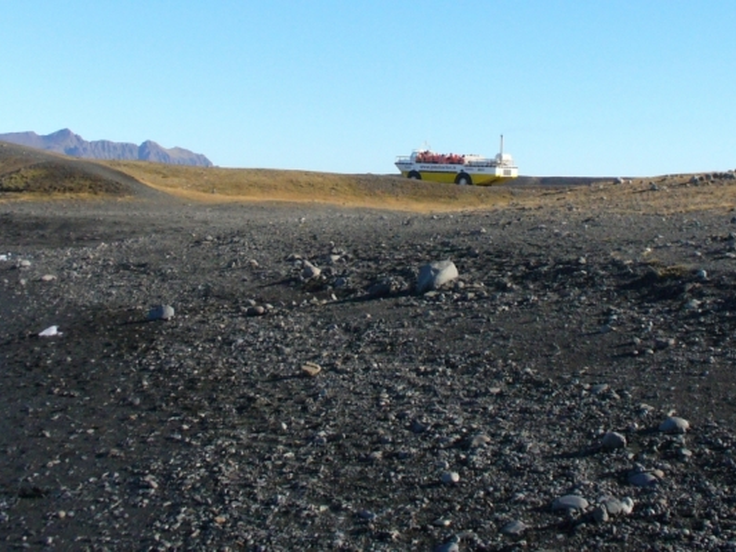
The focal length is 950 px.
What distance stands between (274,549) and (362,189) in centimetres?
3789

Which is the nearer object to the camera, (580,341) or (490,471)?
(490,471)

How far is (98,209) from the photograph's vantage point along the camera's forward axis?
3189 cm

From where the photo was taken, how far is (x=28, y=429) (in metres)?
8.25

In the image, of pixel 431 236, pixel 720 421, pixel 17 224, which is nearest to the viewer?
pixel 720 421

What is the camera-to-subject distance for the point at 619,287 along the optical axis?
36.0 ft

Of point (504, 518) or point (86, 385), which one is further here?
point (86, 385)

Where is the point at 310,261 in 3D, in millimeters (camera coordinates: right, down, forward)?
(-944, -236, 15551)

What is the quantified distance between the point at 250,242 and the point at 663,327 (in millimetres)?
10937

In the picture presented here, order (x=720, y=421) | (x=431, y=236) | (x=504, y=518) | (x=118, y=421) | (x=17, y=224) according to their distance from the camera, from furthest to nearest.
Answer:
(x=17, y=224), (x=431, y=236), (x=118, y=421), (x=720, y=421), (x=504, y=518)

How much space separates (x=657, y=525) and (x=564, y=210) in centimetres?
1552

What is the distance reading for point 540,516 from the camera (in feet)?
17.9

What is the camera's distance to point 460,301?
11483mm

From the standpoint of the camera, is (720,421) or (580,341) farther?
(580,341)

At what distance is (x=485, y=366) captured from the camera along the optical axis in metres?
8.76

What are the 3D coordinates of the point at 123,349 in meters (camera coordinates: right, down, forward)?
(-2.83, 0.86, 11.13)

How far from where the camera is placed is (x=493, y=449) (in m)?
6.56

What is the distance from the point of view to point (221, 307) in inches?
517

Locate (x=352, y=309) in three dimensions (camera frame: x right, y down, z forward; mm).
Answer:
(-190, 427, 11991)

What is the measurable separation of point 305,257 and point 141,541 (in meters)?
10.6

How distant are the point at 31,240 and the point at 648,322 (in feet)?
67.7

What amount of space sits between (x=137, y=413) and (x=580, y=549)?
4.65 metres

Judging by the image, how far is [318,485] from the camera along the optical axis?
20.5 feet
